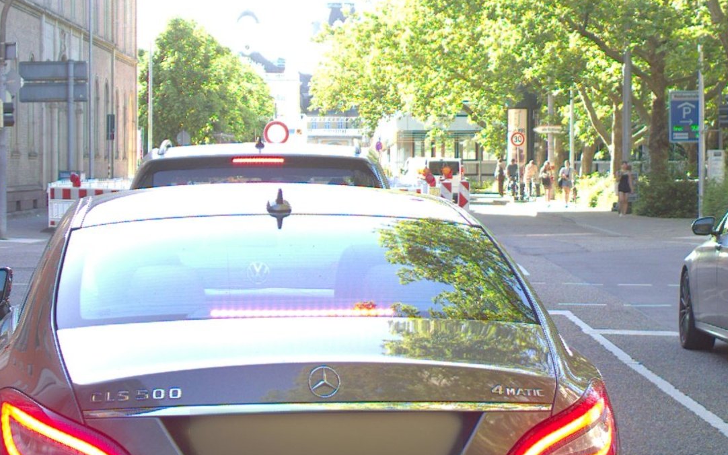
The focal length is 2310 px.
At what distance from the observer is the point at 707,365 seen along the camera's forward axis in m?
17.7

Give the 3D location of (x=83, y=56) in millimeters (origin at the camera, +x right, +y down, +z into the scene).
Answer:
(-8782, -5327, 72175)

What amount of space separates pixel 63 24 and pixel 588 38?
612 inches

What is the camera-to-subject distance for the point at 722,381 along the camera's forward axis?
16461 millimetres

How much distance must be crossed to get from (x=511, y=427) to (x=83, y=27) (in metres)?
66.3

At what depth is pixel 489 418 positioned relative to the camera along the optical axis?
229 inches

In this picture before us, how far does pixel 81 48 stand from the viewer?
233ft

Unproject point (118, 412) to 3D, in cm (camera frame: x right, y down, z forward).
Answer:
(-61, 46, 574)

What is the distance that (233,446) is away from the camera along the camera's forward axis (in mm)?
5660

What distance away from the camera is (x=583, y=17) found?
226 feet

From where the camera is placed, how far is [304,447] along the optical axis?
5779 mm

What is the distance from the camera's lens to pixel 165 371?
566 cm

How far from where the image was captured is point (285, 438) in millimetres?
5728

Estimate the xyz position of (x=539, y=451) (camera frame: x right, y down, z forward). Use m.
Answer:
(0.44, 0.56, 5.83)
